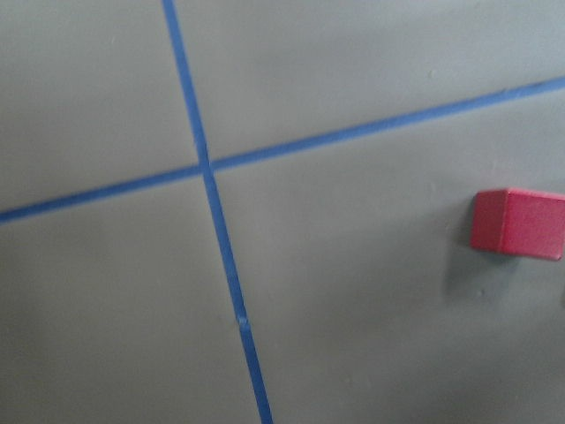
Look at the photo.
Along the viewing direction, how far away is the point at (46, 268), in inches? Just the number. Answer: 13.7
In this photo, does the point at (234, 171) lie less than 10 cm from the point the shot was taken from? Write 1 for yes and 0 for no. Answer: 0
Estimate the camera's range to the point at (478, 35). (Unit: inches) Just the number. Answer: 14.0
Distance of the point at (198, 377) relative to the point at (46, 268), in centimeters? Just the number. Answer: 15.9
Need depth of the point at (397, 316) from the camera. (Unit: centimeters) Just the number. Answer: 35.3
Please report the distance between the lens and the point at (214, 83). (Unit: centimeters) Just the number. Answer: 35.1
